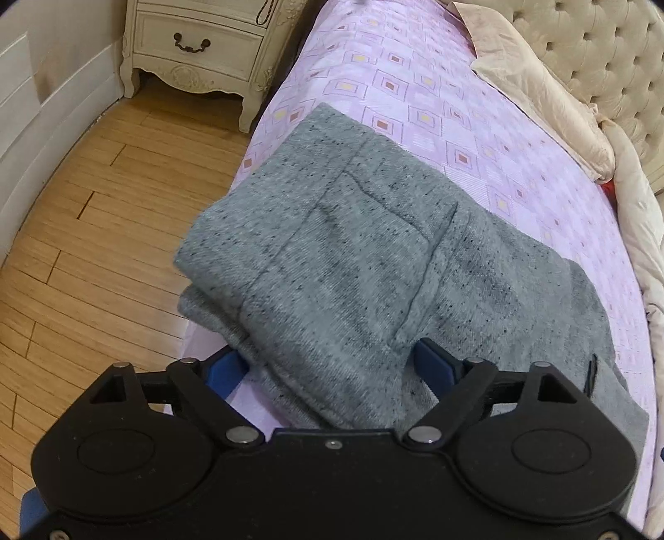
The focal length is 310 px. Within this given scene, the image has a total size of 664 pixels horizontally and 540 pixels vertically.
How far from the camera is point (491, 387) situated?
0.260 ft

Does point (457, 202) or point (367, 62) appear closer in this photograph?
point (457, 202)

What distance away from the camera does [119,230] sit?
0.614 m

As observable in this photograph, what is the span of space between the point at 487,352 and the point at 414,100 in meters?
0.256

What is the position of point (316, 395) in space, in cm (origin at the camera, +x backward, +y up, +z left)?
(-11.7, -5.0, 0.8)

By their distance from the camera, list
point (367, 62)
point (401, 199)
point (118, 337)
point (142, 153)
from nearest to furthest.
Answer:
point (401, 199) → point (367, 62) → point (118, 337) → point (142, 153)

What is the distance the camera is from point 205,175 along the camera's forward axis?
760mm

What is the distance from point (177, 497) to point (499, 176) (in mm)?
352

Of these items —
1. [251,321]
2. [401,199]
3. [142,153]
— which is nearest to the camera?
[251,321]

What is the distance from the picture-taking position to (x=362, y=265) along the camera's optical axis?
14.7 centimetres

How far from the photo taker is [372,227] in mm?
158

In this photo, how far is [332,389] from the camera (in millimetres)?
116

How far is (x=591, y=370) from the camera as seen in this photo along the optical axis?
0.663 ft

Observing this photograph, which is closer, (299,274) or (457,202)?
(299,274)

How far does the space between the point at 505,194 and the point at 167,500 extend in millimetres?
336

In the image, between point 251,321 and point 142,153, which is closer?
point 251,321

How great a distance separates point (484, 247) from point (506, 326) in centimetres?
5.4

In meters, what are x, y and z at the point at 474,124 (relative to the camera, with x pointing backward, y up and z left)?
(-0.318, 0.178, -0.168)

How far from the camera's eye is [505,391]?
8.1 centimetres

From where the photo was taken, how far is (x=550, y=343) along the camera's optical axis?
18.3 cm

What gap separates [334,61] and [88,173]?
76.0 centimetres

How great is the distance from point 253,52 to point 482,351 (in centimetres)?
80.6

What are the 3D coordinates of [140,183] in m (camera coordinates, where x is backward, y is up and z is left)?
(-0.673, 0.230, 0.517)
